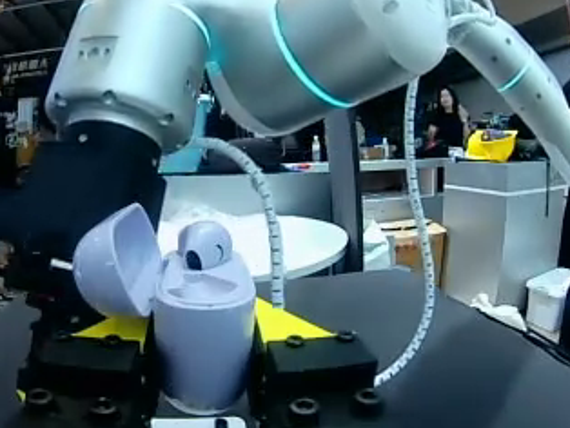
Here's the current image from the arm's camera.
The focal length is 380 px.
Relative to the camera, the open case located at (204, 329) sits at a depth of 3.5 inches.
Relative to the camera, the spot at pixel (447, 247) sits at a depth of 94.0 inches.
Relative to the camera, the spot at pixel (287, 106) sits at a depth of 9.5 inches.
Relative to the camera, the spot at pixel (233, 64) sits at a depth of 9.2 inches.
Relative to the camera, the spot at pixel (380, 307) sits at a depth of 21.2 inches.
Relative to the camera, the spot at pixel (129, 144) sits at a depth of 7.4 inches.
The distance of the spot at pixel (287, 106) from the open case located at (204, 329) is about 7.2 inches.
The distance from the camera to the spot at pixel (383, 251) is 47.0 inches.
